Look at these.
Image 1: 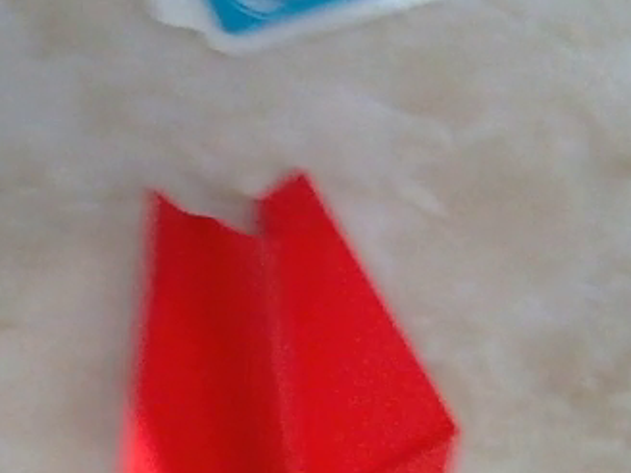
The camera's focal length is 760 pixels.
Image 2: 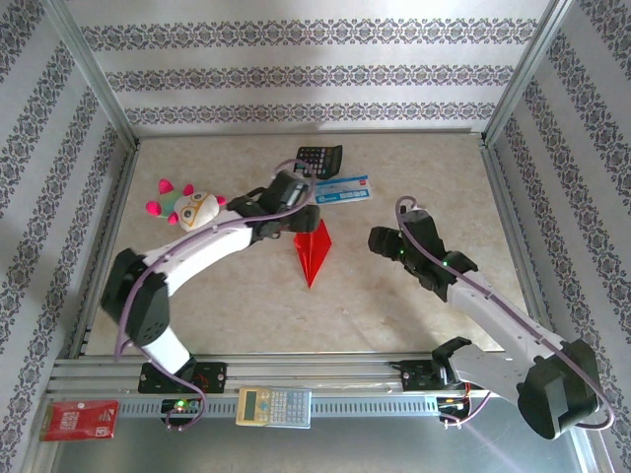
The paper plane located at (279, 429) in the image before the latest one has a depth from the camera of 22 cm.
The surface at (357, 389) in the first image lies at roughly 24 cm from the camera.
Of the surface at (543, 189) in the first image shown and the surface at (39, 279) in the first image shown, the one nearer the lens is the surface at (39, 279) in the first image shown.
